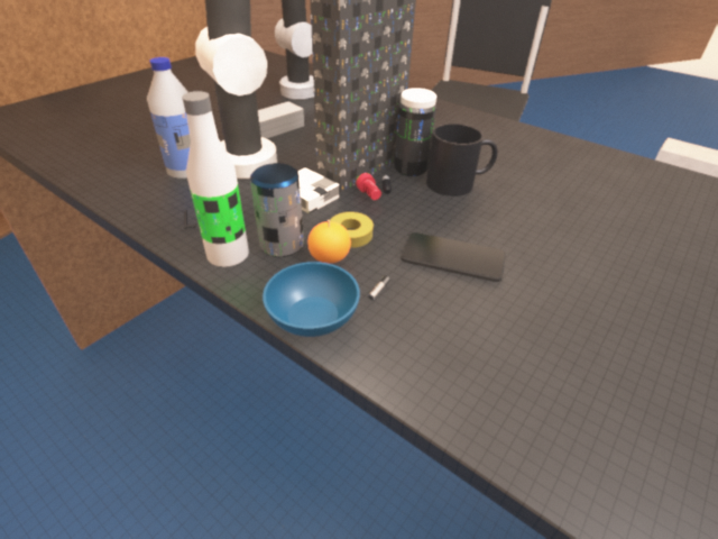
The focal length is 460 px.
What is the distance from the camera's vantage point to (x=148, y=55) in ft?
4.263

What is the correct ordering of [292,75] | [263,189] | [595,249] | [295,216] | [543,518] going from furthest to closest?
[292,75] → [595,249] → [295,216] → [263,189] → [543,518]

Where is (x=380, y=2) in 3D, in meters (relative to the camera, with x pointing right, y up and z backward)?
(0.033, 0.397, -0.683)

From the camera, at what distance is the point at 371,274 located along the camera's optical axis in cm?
65.0

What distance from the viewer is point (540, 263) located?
2.223 feet

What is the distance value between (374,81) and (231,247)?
0.361 metres

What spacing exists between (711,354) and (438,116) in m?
0.752

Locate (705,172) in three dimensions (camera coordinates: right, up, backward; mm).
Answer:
(1172, 329, -1554)

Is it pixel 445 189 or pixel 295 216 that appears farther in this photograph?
pixel 445 189

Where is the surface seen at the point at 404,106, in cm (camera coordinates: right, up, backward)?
(7.9, 28.2, -79.3)

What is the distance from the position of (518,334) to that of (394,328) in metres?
0.155

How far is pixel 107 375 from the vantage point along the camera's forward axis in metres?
1.451

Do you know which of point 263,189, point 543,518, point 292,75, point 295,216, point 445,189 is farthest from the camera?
point 292,75

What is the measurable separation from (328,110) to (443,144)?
0.650ft

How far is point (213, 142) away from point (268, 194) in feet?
0.304

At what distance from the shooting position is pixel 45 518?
1.128 meters

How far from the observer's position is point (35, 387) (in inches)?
55.54

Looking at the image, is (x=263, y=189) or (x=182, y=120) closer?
(x=263, y=189)

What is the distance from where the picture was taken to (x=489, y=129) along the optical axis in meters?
1.040

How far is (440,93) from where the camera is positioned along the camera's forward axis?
2.141 metres

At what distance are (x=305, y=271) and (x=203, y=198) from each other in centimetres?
15.9

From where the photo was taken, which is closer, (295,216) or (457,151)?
(295,216)

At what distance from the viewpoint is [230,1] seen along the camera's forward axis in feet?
2.241
